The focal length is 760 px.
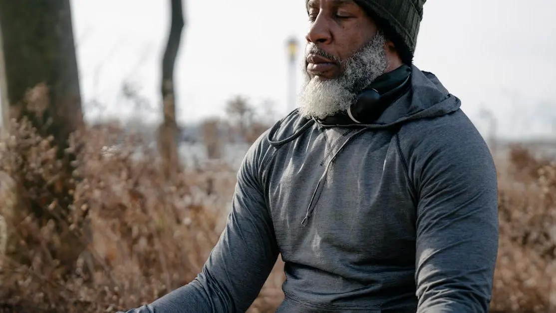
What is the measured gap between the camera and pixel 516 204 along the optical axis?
5035mm

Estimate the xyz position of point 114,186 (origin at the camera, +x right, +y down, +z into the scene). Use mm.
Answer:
(-1007, 184, 4645)

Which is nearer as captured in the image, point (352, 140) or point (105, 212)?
point (352, 140)

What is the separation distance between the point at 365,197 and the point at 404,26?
622 millimetres

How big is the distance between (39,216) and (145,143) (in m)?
0.87

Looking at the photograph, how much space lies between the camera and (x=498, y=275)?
16.7 ft

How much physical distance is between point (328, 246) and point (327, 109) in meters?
0.44

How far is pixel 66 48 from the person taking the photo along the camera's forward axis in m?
5.14

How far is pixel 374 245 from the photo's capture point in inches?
88.0

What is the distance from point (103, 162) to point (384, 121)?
104 inches

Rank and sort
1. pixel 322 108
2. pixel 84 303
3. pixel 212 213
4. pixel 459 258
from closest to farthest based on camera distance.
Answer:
pixel 459 258 → pixel 322 108 → pixel 84 303 → pixel 212 213

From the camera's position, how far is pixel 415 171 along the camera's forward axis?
2.13 meters

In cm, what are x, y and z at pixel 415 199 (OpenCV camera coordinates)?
(39, 12, 216)

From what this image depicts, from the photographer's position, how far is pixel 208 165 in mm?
5430

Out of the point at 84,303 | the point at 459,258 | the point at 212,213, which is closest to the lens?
the point at 459,258

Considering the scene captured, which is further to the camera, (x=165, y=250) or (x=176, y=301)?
(x=165, y=250)

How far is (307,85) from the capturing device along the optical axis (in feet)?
8.43

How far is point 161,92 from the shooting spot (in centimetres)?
780

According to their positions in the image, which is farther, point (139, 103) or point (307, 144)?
point (139, 103)

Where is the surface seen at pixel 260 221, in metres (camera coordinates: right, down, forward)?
(-0.06, 0.22, 2.58)

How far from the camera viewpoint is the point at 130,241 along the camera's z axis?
4652 mm

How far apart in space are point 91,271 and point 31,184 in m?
0.63

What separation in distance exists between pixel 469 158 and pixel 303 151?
2.03 ft
